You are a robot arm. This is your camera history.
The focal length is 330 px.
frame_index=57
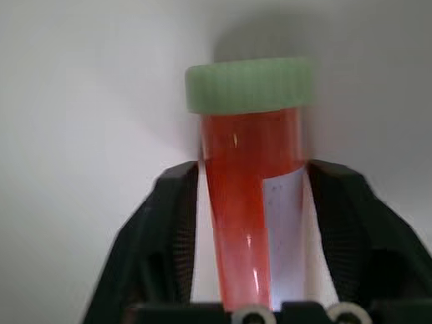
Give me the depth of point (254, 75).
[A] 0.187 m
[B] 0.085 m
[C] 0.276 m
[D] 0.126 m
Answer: B
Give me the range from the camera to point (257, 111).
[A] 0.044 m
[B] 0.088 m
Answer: B
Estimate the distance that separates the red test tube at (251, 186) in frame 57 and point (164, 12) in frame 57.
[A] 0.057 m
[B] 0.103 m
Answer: A
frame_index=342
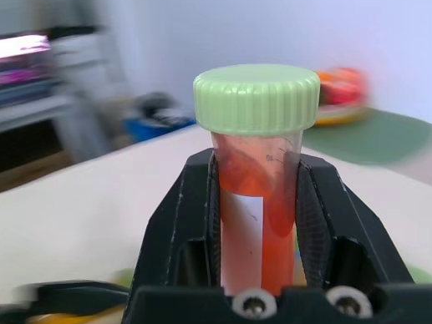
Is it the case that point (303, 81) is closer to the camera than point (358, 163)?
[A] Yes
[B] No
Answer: A
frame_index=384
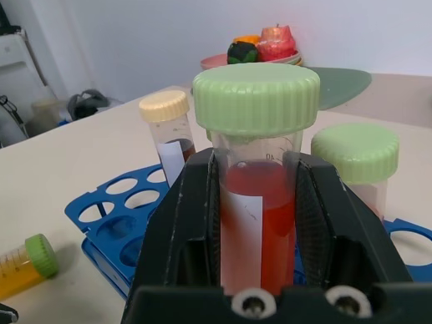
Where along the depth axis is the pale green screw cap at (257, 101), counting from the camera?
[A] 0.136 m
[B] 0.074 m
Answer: B
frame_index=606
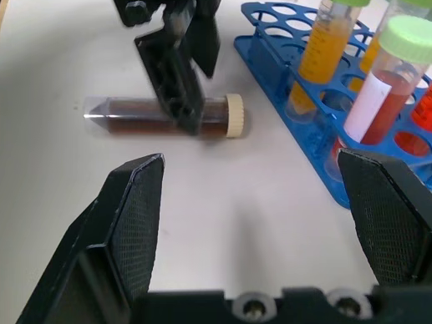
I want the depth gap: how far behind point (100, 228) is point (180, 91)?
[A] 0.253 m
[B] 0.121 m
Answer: B
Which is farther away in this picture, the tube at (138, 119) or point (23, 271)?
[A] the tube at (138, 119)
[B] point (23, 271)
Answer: A
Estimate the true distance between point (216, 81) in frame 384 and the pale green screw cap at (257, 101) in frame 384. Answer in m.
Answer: 0.012 m
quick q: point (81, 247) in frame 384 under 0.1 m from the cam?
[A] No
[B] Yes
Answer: A
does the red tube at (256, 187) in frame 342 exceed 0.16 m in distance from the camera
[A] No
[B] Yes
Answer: A
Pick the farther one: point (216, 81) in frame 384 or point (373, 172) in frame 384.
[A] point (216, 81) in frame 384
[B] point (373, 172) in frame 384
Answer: B
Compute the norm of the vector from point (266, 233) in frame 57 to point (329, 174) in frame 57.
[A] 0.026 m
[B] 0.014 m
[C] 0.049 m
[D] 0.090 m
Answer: A
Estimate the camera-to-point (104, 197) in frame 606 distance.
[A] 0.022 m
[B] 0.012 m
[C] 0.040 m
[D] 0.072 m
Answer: D
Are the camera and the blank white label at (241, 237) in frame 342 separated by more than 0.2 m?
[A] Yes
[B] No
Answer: B
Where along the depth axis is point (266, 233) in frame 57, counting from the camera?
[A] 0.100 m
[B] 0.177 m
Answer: A
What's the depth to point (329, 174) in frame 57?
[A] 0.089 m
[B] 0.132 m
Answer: A
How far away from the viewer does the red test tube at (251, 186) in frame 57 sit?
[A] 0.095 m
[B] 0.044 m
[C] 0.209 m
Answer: A
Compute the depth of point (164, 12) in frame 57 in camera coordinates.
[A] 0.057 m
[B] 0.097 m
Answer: B
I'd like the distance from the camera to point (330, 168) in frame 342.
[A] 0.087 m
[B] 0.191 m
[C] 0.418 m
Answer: A
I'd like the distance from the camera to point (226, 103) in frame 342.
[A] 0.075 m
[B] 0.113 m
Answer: A
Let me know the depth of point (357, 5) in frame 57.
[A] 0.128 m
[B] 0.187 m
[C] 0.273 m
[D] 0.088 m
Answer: D
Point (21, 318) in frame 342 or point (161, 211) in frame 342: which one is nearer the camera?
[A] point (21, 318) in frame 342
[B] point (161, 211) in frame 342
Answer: B
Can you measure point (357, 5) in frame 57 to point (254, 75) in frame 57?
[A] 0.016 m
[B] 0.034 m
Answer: B
